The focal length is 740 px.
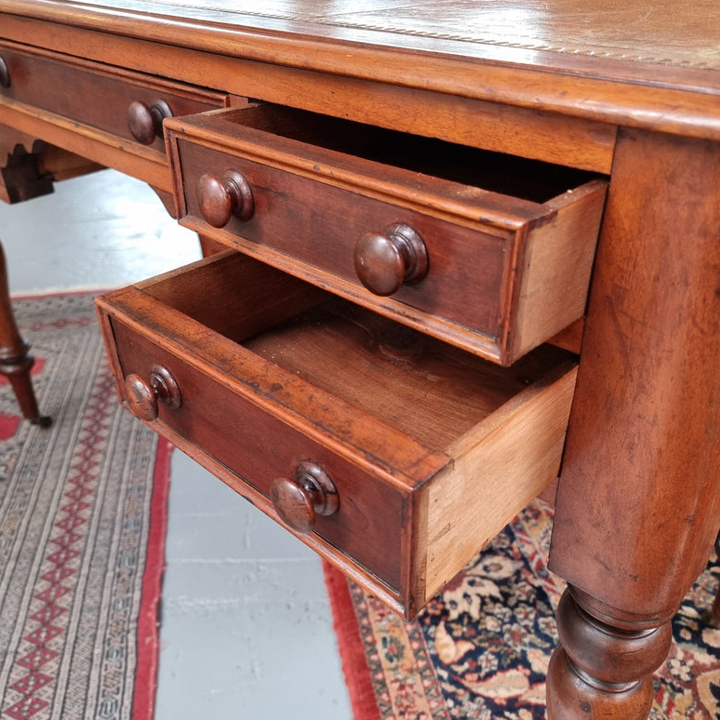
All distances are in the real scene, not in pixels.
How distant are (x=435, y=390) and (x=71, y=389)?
111 centimetres

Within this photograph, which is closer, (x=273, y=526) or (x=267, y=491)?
(x=267, y=491)

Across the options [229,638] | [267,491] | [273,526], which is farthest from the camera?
[273,526]

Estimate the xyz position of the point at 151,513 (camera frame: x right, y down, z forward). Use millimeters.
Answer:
(-329, 243, 1176)

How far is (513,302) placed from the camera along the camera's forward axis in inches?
15.1

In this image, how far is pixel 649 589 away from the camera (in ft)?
1.63

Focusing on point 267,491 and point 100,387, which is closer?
point 267,491

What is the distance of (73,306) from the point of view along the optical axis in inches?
72.7

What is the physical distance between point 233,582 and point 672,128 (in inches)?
34.5

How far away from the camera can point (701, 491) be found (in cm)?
45

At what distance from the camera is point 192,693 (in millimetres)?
887

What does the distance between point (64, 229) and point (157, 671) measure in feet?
5.91

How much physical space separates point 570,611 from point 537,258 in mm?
332

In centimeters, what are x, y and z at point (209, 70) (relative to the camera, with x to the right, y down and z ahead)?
(-12, -24, 61)

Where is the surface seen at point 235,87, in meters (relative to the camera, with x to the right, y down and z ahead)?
(-0.10, -0.22, 0.59)

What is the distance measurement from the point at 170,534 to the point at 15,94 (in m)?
0.64

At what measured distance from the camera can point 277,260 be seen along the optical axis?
1.72ft

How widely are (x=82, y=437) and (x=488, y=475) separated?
1.10 m

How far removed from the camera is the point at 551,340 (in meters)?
0.48

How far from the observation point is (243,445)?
0.52 m

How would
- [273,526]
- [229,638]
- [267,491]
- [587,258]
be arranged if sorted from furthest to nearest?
[273,526]
[229,638]
[267,491]
[587,258]

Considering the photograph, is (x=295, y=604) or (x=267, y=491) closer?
(x=267, y=491)

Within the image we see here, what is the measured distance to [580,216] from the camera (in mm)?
390
